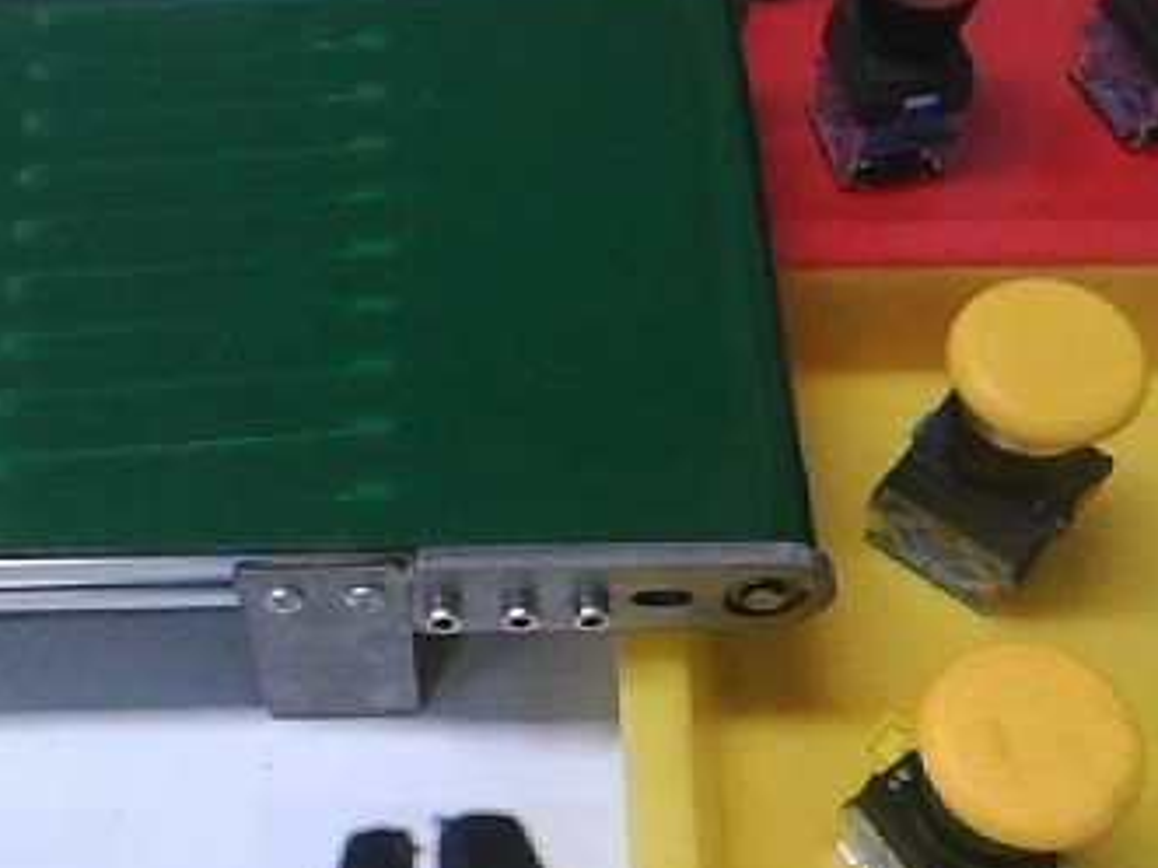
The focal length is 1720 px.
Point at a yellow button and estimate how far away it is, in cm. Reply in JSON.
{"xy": [1026, 740], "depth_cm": 29.7}
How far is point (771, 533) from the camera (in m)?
0.326
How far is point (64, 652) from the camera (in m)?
0.392
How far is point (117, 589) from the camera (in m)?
0.331
